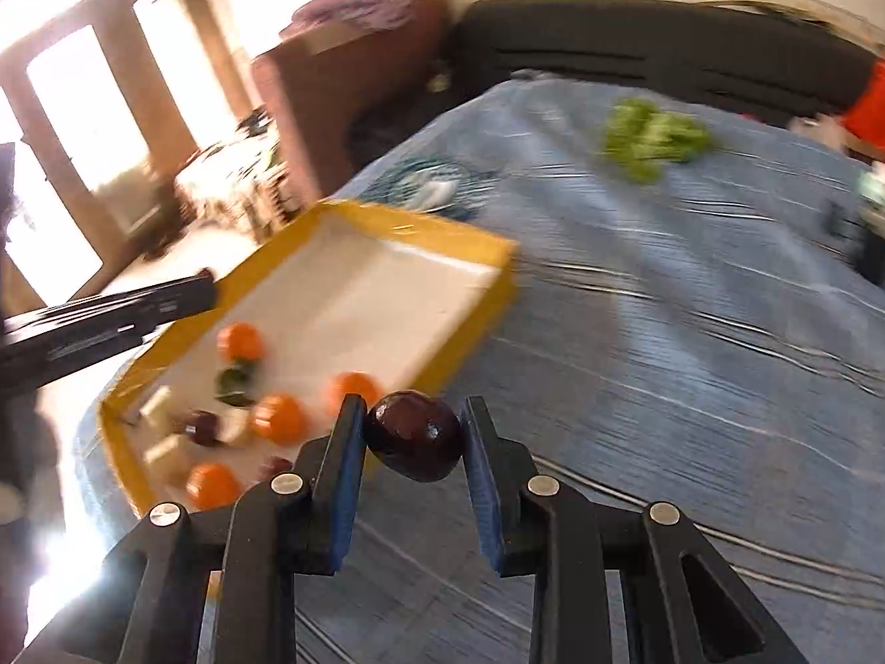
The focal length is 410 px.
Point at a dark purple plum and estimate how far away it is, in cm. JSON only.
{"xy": [413, 435], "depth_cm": 10.6}
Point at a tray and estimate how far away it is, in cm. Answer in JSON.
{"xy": [482, 247], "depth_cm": 31.4}
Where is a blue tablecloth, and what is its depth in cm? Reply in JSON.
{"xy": [714, 340], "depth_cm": 22.4}
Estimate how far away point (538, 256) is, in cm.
32.9
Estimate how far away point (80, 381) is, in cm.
167.3
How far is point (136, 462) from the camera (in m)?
0.26
